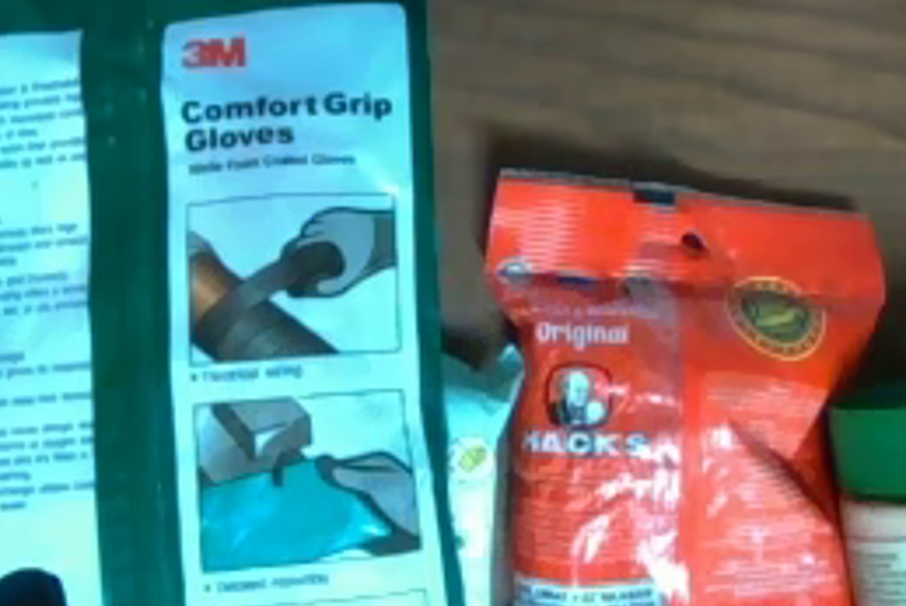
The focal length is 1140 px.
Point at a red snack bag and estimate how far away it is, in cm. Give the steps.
Pixel: (690, 303)
Opposite edges: (512, 485), (830, 485)
Size in pixels = 830 - 512 = 318 px
True size ~ 8.6 cm
Depth = focal length * true size / size in pixels = 1140 * 8.6 / 318 = 30.8 cm
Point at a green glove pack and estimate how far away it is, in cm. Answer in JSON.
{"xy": [162, 43], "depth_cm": 28.0}
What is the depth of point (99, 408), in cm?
26.8
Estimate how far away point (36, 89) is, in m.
0.279
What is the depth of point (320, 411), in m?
0.267
